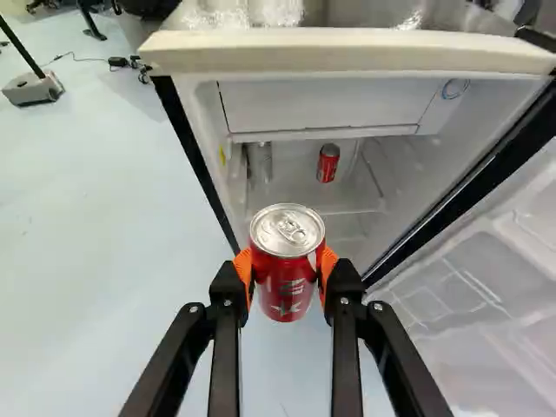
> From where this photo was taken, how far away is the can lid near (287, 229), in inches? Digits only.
6.5
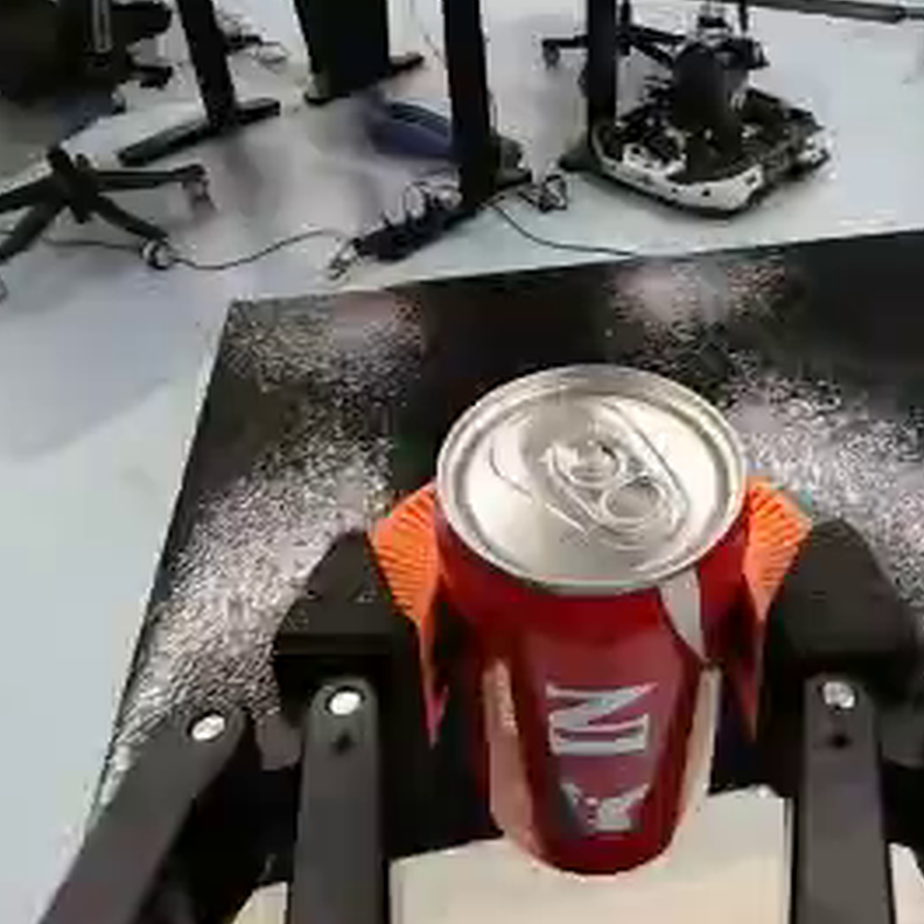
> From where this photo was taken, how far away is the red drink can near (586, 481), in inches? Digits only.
6.0
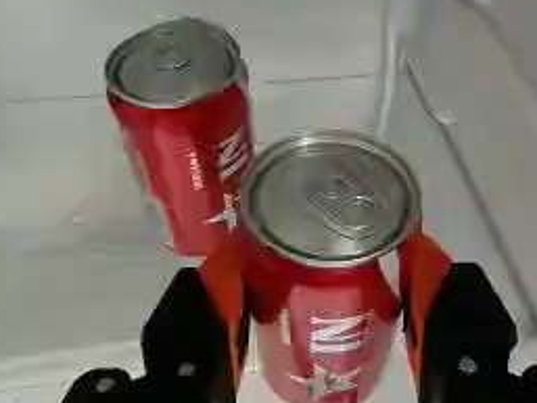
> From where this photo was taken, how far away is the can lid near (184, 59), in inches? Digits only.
7.7
